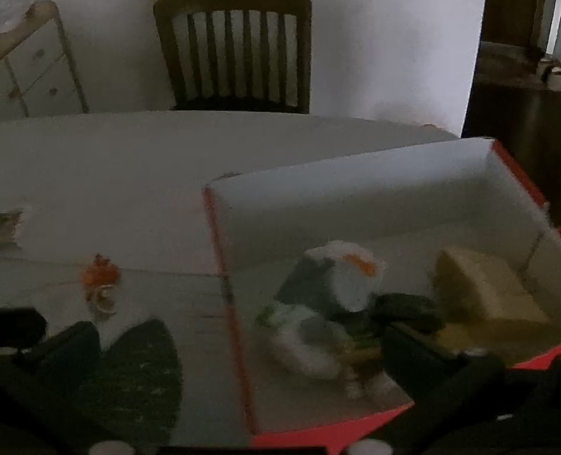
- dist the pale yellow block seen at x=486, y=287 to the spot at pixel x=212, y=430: 239 mm
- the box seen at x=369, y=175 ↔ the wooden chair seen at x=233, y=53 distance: 961 mm
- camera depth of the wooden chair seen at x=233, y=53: 1195 mm
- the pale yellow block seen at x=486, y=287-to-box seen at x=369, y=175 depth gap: 64 mm
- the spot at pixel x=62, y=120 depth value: 639 mm
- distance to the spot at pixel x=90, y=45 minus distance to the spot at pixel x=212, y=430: 890 mm
